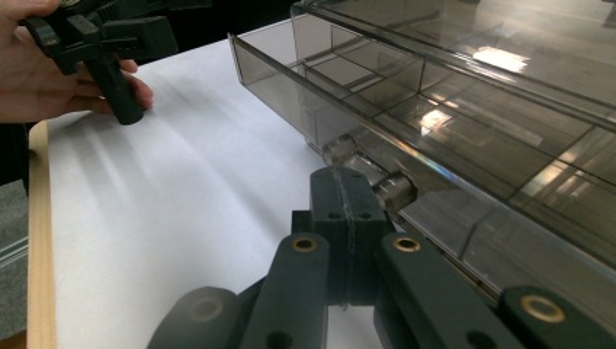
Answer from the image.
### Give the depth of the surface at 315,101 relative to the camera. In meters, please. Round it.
Around 0.14 meters.

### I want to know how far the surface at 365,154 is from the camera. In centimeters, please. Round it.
I'd say 12 centimeters.

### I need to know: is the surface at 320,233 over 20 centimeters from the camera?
nope

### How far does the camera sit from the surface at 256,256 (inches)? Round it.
Roughly 7 inches.

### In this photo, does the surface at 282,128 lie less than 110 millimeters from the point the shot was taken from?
nope

